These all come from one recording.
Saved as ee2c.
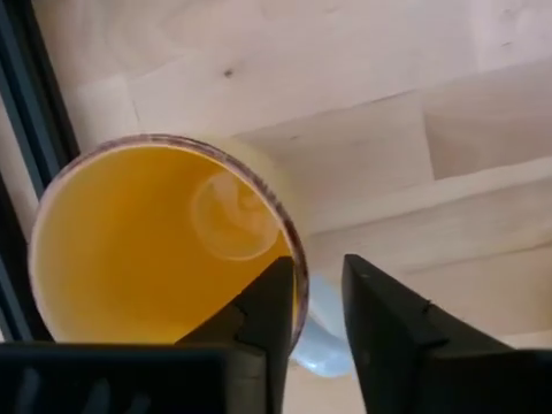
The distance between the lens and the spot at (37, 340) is 0.23m.
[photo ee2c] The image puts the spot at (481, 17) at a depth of 0.17m.
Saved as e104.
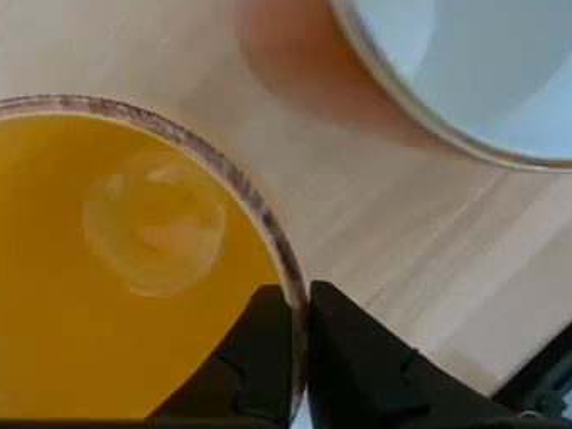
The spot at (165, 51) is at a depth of 0.20m.
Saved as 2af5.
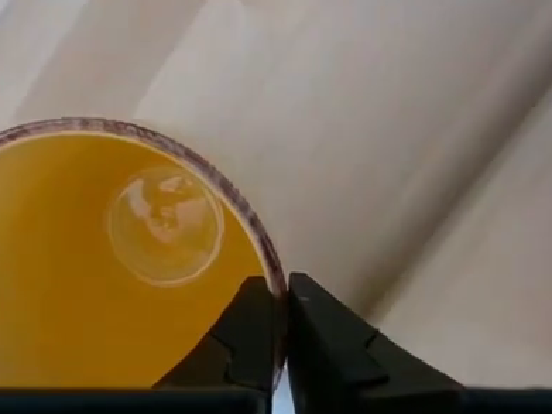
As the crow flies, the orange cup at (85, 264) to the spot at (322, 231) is 0.14m.
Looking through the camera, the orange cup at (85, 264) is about 0.15m away.
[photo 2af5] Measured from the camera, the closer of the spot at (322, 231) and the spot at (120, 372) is the spot at (120, 372).
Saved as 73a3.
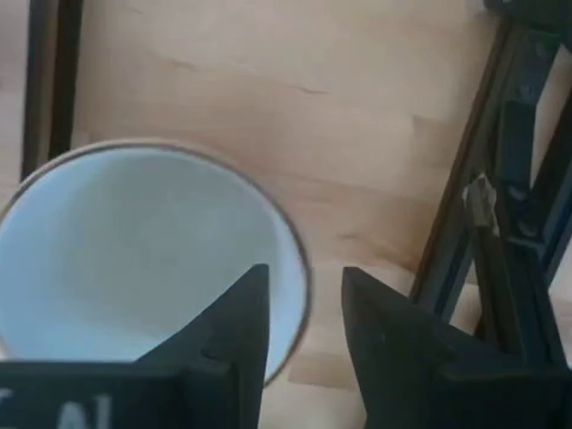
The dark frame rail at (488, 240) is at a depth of 0.18m.
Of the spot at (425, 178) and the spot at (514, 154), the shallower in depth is the spot at (514, 154).
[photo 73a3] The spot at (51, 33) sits 0.17m from the camera.
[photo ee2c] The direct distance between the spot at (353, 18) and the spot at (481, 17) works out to 0.06m.
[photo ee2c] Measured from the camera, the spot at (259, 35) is 0.19m away.
